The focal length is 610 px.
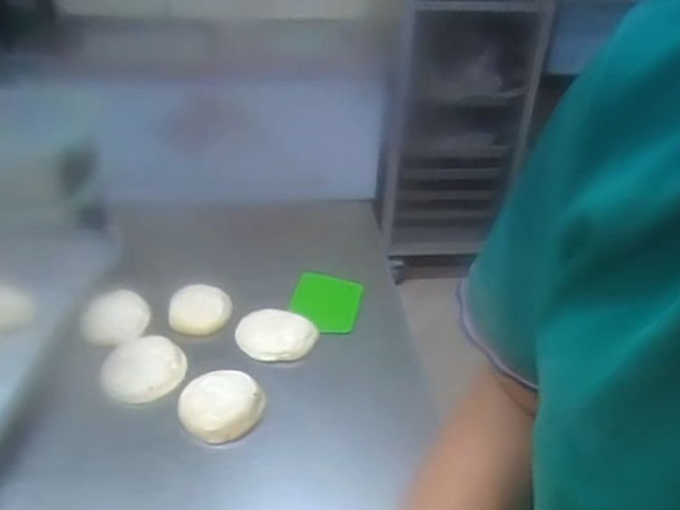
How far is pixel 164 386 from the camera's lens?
682mm

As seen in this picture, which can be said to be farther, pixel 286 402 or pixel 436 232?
pixel 436 232

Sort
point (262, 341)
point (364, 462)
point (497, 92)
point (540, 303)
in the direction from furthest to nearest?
point (497, 92)
point (262, 341)
point (364, 462)
point (540, 303)

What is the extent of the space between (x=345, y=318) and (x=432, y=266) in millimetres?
1444

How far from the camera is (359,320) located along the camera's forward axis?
79.4cm

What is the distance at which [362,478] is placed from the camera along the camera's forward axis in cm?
62.6

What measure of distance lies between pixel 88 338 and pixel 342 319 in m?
0.313

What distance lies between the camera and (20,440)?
23.90 inches

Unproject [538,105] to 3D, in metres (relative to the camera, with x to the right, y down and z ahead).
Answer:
(0.622, -0.468, 1.944)

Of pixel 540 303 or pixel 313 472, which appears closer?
pixel 540 303

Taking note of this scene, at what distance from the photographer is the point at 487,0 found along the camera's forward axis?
166.6 centimetres

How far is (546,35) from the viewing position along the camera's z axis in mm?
1805

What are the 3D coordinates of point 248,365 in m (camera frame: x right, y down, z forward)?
(-0.106, 0.127, 0.707)

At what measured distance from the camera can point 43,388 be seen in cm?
66.5

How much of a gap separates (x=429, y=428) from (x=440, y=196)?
1528 mm

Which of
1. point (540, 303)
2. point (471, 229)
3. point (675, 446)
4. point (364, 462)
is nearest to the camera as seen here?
point (675, 446)

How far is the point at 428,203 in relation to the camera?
2.154 meters

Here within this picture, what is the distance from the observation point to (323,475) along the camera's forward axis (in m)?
0.621

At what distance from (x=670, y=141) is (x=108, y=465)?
1.858 ft

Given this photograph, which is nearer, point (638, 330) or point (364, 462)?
point (638, 330)

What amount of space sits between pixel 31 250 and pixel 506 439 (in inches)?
33.53

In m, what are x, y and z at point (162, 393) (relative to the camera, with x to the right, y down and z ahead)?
(-0.198, 0.154, 0.676)

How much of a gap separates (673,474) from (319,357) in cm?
56.2
